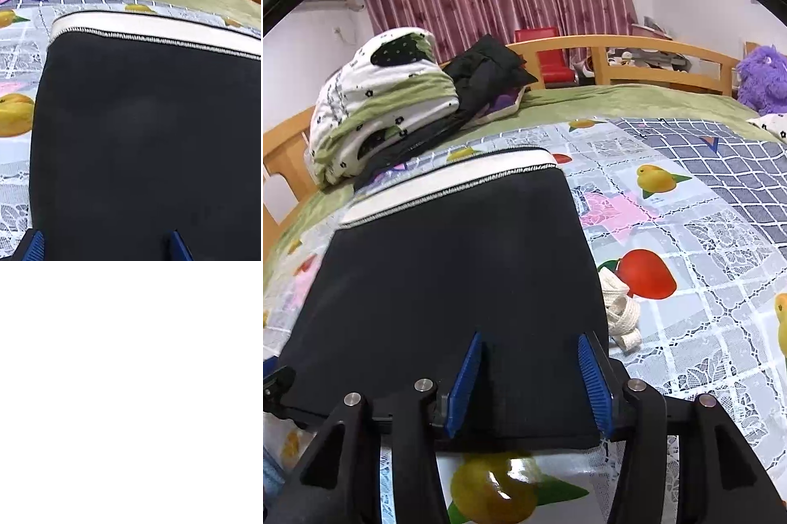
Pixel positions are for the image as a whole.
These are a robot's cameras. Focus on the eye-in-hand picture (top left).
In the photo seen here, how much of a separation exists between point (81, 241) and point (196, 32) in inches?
9.84

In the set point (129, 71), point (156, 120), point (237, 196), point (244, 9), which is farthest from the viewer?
point (244, 9)

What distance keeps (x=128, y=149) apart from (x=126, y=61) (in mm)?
94

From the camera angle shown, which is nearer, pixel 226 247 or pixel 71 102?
pixel 226 247

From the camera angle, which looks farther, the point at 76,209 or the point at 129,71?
the point at 129,71

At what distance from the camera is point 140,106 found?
0.18 m

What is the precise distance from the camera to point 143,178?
5.52 inches

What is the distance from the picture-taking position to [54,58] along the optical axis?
21.4 centimetres

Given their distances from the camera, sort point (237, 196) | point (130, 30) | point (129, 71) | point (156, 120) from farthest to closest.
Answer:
point (130, 30)
point (129, 71)
point (156, 120)
point (237, 196)

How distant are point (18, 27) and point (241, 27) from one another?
0.48 metres

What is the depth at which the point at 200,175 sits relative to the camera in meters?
0.15

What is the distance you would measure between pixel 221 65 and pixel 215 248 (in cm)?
18.5

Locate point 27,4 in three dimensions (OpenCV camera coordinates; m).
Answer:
(-0.193, -0.257, 0.435)

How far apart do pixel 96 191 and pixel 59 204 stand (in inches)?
0.81

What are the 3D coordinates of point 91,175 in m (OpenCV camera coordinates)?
(-0.021, 0.025, 0.137)

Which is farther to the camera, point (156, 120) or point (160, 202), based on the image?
point (156, 120)

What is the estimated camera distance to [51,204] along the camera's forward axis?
0.402 feet

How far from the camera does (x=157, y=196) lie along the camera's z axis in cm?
13.3

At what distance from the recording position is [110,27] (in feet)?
0.81

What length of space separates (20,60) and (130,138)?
195 mm

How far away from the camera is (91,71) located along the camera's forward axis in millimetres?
203

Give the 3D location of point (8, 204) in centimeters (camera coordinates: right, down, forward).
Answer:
(-7.8, 4.6, 14.6)

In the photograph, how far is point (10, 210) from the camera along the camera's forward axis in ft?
0.47
